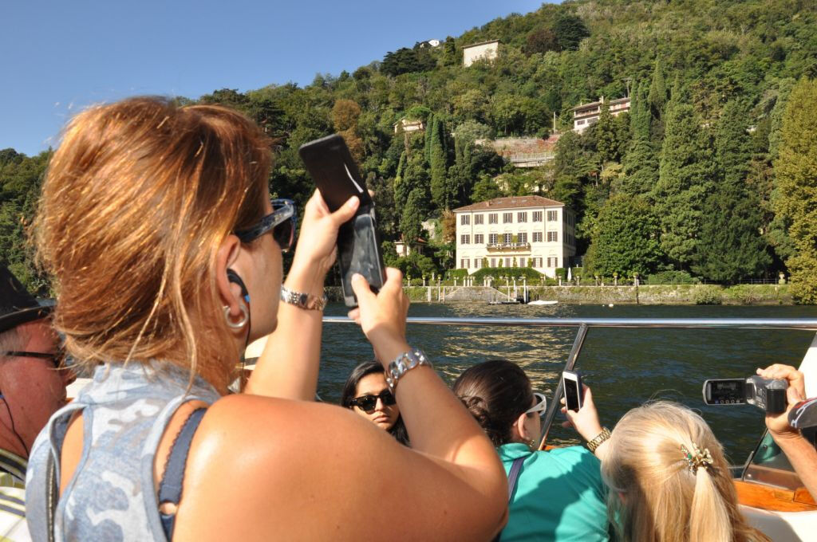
### What's the biggest dimension of the video camera at [747, 393]? (Unit: millimeters)
122 millimeters

### How long would the smartphone held up at [361, 225] be if I held it up to a ruler? (Unit: millimeters)
150 millimeters

